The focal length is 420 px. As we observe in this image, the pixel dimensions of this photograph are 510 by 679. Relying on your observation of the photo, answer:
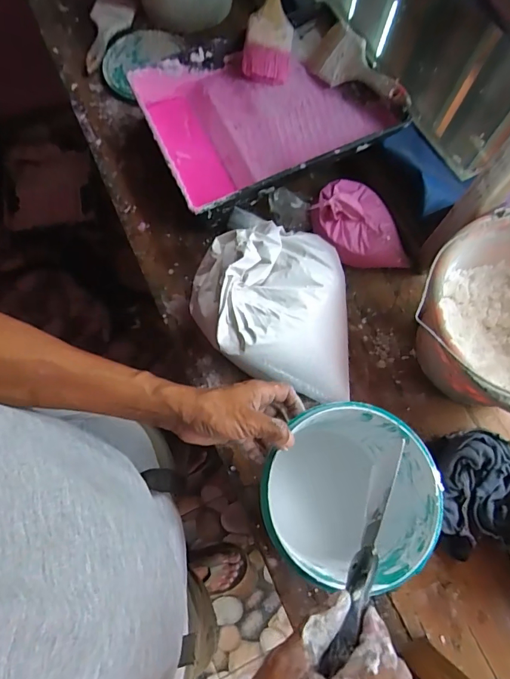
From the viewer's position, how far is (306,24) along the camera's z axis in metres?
0.731

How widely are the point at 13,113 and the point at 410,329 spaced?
1554mm

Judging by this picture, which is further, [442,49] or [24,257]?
[24,257]

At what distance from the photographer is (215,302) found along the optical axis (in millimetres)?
547

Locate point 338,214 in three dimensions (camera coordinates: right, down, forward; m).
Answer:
(0.127, -0.190, 0.635)

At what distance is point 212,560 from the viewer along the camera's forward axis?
1124 millimetres

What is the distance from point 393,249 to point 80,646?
594mm

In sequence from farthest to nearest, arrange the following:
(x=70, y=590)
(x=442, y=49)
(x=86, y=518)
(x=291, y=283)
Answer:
(x=442, y=49)
(x=291, y=283)
(x=86, y=518)
(x=70, y=590)

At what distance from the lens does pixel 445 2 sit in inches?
37.58

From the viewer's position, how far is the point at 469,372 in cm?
42.8

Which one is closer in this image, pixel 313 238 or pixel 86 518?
pixel 86 518

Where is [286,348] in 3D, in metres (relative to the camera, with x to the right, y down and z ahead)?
(0.040, 0.011, 0.527)

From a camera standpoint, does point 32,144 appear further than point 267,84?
Yes

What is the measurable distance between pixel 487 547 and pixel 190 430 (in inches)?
16.14

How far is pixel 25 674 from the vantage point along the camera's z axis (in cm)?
20.0

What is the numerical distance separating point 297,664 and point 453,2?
1262 mm

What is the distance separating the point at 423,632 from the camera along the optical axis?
0.494 metres

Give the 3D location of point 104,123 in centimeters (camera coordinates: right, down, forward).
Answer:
(-26.1, -37.6, 72.6)

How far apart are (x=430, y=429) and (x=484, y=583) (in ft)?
0.621

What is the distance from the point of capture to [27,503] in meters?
0.243

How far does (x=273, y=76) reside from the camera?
0.704 metres

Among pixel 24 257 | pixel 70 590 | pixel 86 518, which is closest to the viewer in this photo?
pixel 70 590

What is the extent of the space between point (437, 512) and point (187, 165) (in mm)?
610
